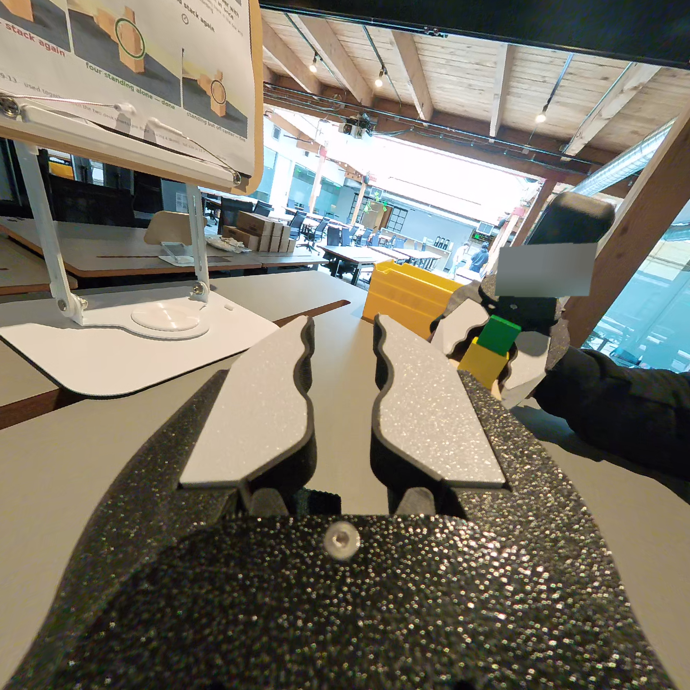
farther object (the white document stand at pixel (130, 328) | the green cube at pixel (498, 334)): the white document stand
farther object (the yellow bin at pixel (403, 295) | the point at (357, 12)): the point at (357, 12)
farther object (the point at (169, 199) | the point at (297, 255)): the point at (297, 255)
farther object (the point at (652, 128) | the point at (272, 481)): the point at (652, 128)
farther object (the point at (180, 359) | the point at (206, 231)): the point at (206, 231)
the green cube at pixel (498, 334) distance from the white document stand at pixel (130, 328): 0.32 m
